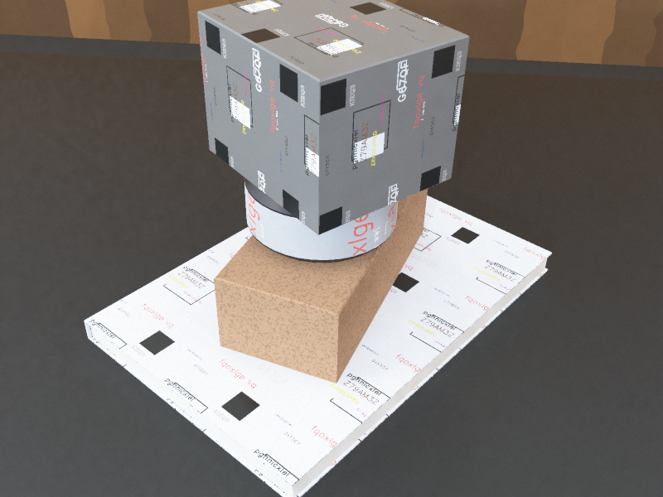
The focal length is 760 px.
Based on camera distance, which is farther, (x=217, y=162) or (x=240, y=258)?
(x=217, y=162)

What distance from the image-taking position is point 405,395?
1.358ft

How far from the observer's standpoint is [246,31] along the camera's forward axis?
1.179 ft

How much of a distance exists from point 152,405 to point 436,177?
19.4 centimetres

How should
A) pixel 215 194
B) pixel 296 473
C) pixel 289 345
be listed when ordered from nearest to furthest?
1. pixel 296 473
2. pixel 289 345
3. pixel 215 194

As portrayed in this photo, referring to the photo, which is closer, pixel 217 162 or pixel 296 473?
pixel 296 473

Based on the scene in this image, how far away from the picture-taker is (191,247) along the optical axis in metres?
0.522

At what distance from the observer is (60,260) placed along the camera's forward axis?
507 millimetres

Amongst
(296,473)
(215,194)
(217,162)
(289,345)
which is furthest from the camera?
(217,162)

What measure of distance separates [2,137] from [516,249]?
17.07 inches

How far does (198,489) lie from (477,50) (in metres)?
2.379

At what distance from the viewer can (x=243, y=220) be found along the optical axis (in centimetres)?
54.9

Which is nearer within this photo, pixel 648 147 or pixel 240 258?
pixel 240 258

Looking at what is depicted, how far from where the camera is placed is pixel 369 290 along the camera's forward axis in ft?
1.367

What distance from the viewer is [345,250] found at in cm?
39.7

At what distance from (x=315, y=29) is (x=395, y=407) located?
20.0 centimetres

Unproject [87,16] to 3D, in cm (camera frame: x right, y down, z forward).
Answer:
(-83.3, -79.0, 259.1)

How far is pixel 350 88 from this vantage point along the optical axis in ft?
1.080

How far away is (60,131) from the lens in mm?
652

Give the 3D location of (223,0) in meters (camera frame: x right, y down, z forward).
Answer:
(-0.358, -0.822, 2.517)

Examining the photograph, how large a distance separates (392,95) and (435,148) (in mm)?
50

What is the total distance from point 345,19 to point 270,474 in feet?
0.737

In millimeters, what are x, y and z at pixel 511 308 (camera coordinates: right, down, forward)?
(113, 38, 476)
